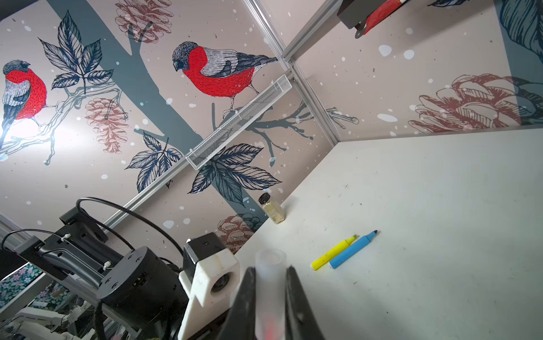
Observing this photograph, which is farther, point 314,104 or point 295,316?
point 314,104

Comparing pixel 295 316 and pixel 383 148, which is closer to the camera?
pixel 295 316

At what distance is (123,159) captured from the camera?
638 mm

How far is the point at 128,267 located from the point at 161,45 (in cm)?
70.2

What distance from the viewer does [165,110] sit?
2.207 ft

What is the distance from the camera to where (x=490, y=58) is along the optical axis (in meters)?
0.379

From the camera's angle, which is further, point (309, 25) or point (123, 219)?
point (123, 219)

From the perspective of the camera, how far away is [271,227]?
2.256 ft

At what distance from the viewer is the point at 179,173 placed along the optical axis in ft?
2.301

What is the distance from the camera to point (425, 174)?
43.5 centimetres

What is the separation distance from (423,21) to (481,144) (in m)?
0.278

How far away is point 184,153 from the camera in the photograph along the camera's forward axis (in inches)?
27.69

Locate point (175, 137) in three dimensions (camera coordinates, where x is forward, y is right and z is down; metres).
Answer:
(0.690, -0.346, -0.099)

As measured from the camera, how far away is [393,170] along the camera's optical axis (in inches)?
19.95

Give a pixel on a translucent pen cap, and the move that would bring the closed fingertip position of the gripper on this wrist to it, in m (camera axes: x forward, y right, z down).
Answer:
[270, 283], offset (-0.011, 0.001, -0.003)

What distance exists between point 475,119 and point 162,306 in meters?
0.701

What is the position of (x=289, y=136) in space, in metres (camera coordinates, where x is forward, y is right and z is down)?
(0.840, 0.081, -0.125)

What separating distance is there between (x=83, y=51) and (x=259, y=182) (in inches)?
27.31
